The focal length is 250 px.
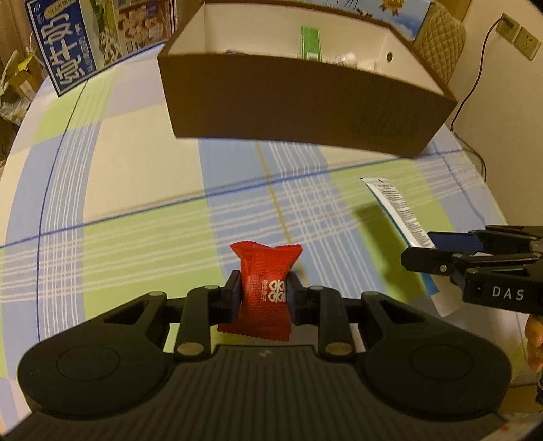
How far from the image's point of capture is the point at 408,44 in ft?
0.956

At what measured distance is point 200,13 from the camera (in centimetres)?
30.4

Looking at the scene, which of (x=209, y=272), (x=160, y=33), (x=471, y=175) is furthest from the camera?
(x=160, y=33)

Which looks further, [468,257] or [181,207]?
[181,207]

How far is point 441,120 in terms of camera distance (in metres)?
0.247

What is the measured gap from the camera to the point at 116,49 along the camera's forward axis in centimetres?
34.7

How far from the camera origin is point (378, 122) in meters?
0.264

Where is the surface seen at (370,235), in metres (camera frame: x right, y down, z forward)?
(0.113, 0.022, 0.256)

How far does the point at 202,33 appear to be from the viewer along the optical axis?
0.343 meters

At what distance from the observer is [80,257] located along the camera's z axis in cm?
21.1

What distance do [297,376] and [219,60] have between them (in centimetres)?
23.8

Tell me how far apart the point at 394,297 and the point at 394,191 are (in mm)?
107

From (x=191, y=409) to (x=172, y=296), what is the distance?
186mm

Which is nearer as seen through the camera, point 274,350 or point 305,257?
point 274,350

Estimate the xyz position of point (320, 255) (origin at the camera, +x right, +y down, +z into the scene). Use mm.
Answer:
(53, 39, 240)

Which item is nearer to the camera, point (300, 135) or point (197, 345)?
point (197, 345)

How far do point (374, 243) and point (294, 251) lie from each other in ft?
0.450

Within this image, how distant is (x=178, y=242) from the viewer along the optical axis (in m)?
0.233

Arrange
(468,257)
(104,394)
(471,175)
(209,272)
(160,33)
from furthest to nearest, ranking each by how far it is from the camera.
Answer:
1. (160,33)
2. (471,175)
3. (209,272)
4. (468,257)
5. (104,394)

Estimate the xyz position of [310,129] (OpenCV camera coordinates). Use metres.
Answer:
(0.053, -0.101, 0.281)

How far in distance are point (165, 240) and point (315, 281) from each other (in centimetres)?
14.8

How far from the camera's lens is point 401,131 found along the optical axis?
0.895 ft

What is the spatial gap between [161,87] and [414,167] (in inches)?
15.85
